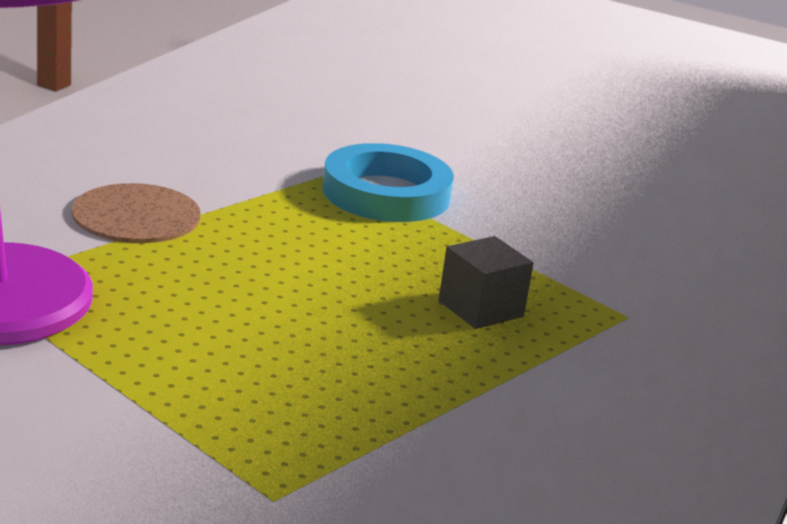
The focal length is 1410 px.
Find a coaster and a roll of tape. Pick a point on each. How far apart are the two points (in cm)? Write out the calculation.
Coaster: at (136, 213), depth ≈ 115.2 cm
Roll of tape: at (385, 198), depth ≈ 119.3 cm
Gap in the image plane ≈ 20.4 cm
Depth gap = 119.3 − 115.2 = 4.1 cm
Total distance = √(gap in the image plane² + depth gap²) = √(20.4² + 4.1²) = 20.8 cm
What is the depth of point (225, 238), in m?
1.139
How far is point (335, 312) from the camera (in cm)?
105.4
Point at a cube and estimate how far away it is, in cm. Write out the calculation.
Position in the image: (485, 282)
Opposite edges: (441, 276), (528, 288)
Apparent size = √((528 − 441)² + (288 − 276)²) = 88 px
Actual size ≈ 6.6 cm
Depth = focal length × actual size ÷ apparent size = 1410 × 6.6 ÷ 88 = 105.8 cm
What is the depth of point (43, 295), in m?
0.990
